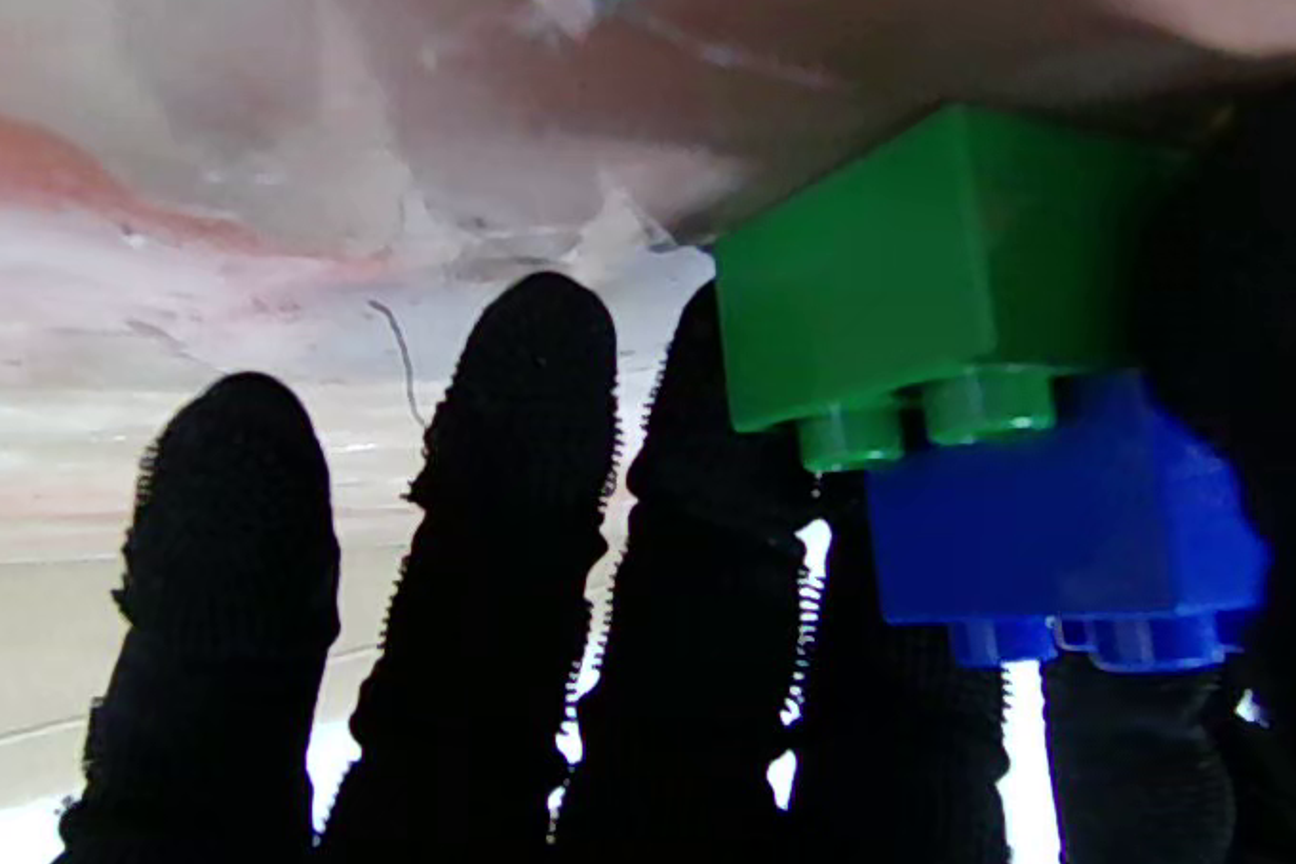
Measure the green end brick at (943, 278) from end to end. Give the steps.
Real span ≈ 3.4 cm
Edge pixels: (723, 324), (1129, 240)
Apparent span = sqrt((1129 - 723)^2 + (324 - 240)^2) = 415 px
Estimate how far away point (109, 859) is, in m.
0.097
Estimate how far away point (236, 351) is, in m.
0.127
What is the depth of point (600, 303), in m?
0.103
